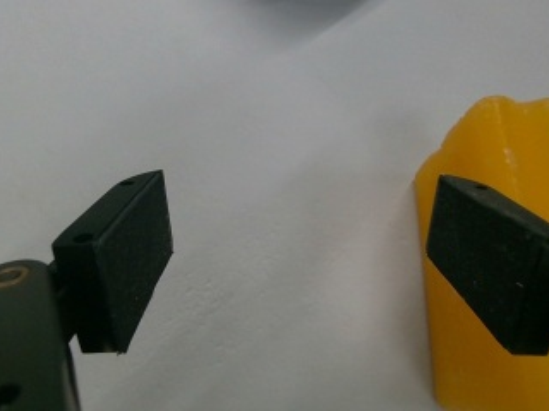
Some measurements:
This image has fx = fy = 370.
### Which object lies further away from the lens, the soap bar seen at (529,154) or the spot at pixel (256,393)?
spot at pixel (256,393)

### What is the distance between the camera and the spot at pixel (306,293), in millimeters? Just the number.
169

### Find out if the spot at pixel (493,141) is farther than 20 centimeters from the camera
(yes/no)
No

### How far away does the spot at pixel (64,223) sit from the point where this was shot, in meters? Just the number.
0.177

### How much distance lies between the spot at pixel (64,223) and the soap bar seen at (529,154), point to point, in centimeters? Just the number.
19.5

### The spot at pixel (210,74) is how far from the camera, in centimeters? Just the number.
21.2

